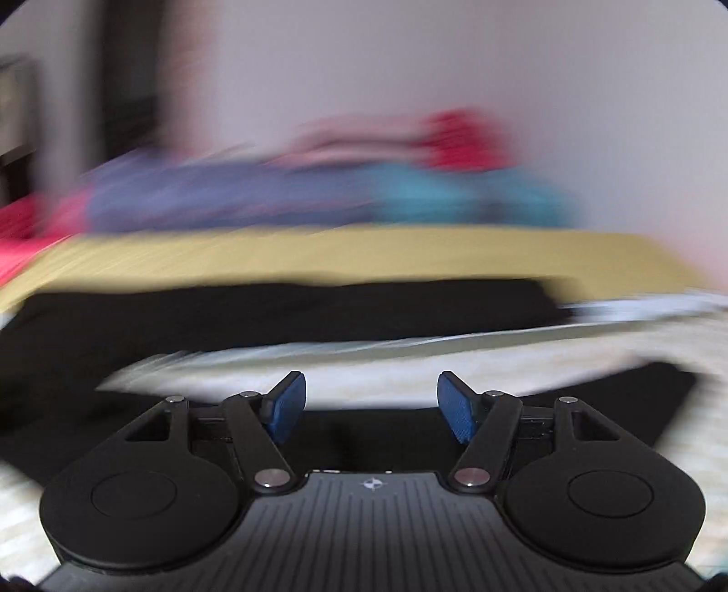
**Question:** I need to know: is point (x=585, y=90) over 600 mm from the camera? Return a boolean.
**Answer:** True

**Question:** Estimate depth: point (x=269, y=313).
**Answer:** It's 32.8 cm away.

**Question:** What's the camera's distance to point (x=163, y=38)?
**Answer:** That's 122.5 cm.

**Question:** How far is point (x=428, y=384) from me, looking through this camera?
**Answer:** Maybe 23.5 cm.

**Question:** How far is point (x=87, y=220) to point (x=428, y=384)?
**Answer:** 120.1 cm or so.

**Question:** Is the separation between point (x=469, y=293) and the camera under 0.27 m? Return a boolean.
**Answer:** False

